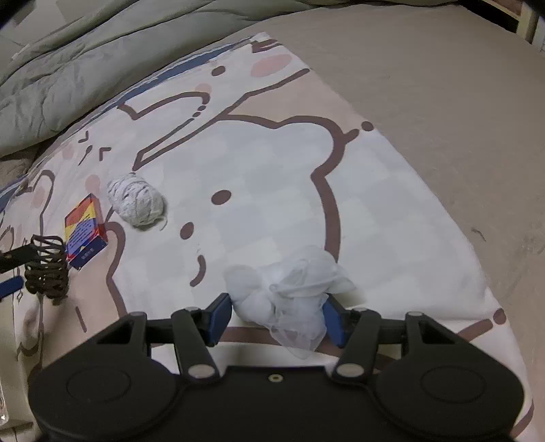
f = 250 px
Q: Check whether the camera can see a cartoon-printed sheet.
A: Yep
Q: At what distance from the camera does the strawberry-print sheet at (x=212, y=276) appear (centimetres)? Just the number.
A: No strawberry-print sheet in this image
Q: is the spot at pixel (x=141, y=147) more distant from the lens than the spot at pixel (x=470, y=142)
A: Yep
